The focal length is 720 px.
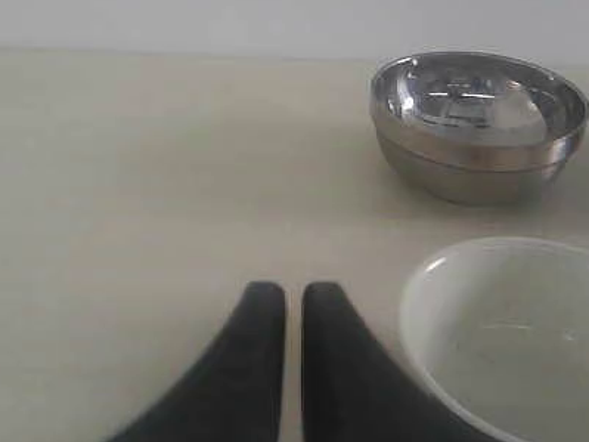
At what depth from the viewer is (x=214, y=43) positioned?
2.225 ft

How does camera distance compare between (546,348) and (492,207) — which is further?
(492,207)

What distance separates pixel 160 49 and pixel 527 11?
34.2 centimetres

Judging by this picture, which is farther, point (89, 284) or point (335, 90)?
point (335, 90)

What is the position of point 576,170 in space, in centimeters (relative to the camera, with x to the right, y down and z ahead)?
(20.4, -3.6, 52.3)

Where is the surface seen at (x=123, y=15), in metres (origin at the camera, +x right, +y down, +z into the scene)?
(-0.159, -0.190, 0.664)

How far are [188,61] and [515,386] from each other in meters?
0.444

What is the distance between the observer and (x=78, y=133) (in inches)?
22.08

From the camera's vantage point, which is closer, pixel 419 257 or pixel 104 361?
pixel 104 361

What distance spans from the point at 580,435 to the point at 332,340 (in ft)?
0.914

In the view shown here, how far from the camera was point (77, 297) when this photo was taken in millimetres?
413

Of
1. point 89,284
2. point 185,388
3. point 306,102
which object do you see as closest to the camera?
point 185,388

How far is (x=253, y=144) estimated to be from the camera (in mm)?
551

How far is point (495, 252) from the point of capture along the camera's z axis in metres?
0.361

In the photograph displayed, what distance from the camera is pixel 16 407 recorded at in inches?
13.91

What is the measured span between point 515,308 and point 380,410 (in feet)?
1.014

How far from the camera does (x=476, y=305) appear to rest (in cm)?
37.0

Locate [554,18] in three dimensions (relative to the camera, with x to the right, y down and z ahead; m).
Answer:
(0.234, -0.182, 0.644)

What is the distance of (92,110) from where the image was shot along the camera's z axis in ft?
1.944

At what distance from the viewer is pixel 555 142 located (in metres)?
0.437

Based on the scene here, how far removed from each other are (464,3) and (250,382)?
0.616 metres

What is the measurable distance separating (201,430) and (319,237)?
1.270 feet

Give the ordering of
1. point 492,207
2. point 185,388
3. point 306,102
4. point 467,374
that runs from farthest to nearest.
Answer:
point 306,102 → point 492,207 → point 467,374 → point 185,388
